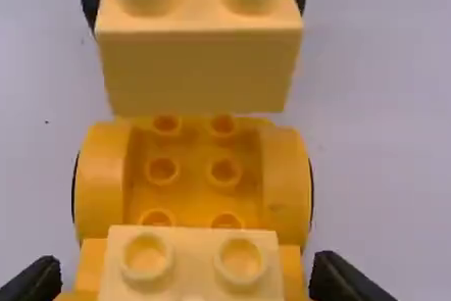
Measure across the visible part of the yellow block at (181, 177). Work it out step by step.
True span: about 5.4 cm
Endpoints: (76, 174), (309, 182)
Apparent span = sqrt((309 - 76)^2 + (182 - 174)^2) = 233 px
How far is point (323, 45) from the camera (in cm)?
17.8
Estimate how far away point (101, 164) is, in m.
0.092
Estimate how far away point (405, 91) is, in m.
0.159
